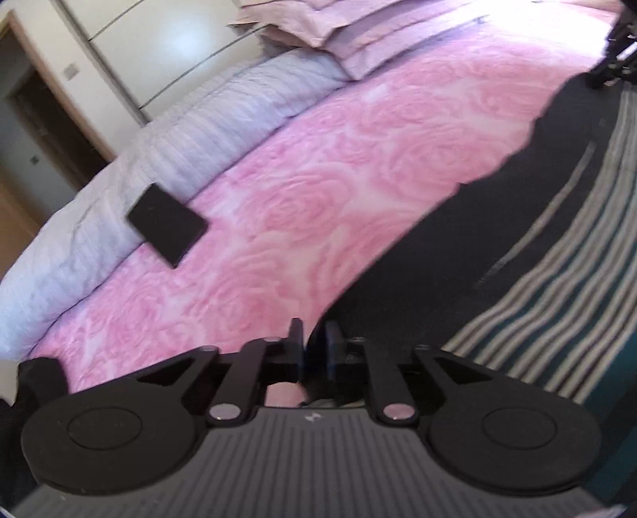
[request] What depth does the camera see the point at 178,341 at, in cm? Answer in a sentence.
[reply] It's 23 cm away.
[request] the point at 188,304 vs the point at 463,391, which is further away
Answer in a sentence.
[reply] The point at 188,304 is further away.
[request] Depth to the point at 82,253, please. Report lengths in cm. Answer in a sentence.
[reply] That's 36 cm.
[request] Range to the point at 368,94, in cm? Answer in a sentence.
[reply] It's about 40 cm away.
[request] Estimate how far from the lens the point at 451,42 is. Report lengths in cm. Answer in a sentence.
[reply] The point at 451,42 sits about 44 cm away.
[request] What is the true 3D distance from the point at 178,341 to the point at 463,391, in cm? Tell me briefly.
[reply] roughly 23 cm
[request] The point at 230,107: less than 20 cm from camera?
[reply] nope
